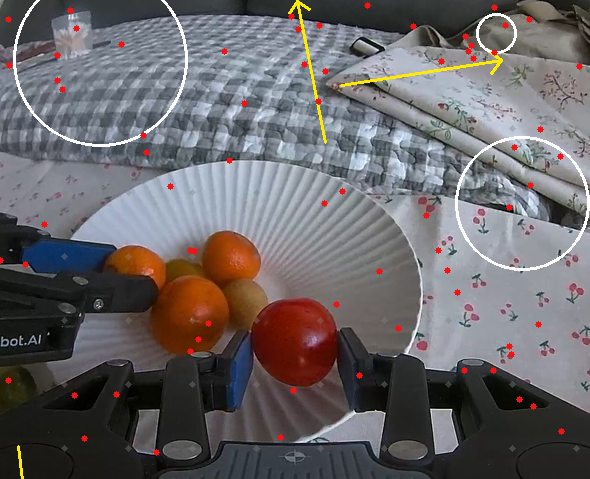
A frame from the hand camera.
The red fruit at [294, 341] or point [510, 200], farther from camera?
point [510, 200]
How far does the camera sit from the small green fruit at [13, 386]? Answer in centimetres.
15.9 cm
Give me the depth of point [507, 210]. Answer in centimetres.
26.4 cm
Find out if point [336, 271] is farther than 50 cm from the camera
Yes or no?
no
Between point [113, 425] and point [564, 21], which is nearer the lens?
point [113, 425]
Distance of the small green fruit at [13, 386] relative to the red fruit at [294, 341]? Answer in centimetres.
16.6 cm
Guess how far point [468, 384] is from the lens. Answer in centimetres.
7.6 cm
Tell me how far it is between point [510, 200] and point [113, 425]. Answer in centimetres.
28.8 cm
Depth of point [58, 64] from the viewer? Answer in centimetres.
48.5 cm
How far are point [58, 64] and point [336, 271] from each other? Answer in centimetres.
56.4 cm
